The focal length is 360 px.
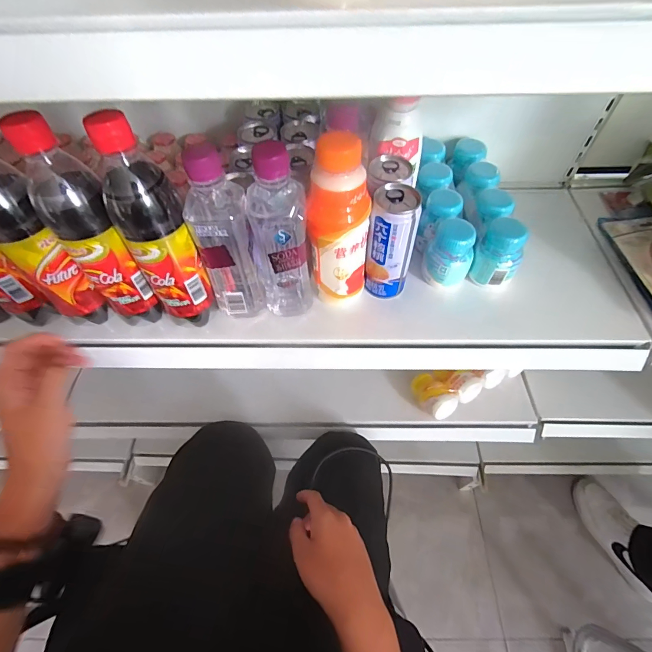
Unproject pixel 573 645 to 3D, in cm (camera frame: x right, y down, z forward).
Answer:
(54.5, 70.4, 79.9)

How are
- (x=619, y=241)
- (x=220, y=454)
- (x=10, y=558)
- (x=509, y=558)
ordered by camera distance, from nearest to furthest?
(x=10, y=558), (x=619, y=241), (x=220, y=454), (x=509, y=558)

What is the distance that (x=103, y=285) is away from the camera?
0.377m

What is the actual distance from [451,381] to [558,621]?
735 mm

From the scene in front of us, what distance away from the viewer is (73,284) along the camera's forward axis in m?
0.387

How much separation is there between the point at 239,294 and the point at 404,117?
264mm

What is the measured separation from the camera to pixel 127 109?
494 millimetres

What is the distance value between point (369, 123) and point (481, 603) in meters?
1.071

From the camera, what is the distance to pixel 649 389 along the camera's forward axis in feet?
2.147

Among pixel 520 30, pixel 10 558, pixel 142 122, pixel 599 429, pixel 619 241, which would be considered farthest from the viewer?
pixel 599 429

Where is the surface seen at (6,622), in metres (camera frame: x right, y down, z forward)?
(-0.257, 0.238, 0.292)

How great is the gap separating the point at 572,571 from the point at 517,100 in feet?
3.506

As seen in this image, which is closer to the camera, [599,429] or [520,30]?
[520,30]

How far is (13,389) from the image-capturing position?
0.299 m

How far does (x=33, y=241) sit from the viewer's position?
0.340m

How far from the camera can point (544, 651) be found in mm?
828

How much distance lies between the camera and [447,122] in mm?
555

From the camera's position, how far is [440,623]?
0.844 meters

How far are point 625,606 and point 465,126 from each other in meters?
1.129

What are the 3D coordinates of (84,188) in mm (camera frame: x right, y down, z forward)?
(-206, -117, 310)

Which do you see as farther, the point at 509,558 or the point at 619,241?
the point at 509,558

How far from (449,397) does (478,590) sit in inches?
24.39

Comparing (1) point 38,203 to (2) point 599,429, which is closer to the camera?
(1) point 38,203
